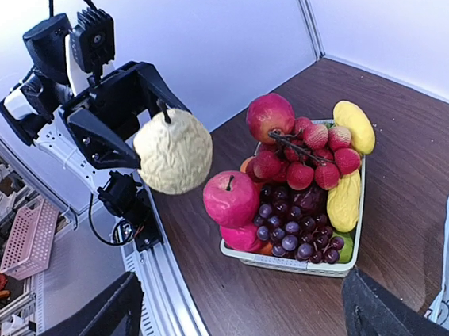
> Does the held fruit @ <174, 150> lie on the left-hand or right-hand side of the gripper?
Left for the held fruit @ <174, 150>.
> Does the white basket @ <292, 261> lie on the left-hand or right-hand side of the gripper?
Right for the white basket @ <292, 261>.
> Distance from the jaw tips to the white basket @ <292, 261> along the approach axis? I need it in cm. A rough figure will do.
Approximately 19 centimetres.
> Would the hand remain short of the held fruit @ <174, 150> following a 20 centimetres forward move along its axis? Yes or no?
No.
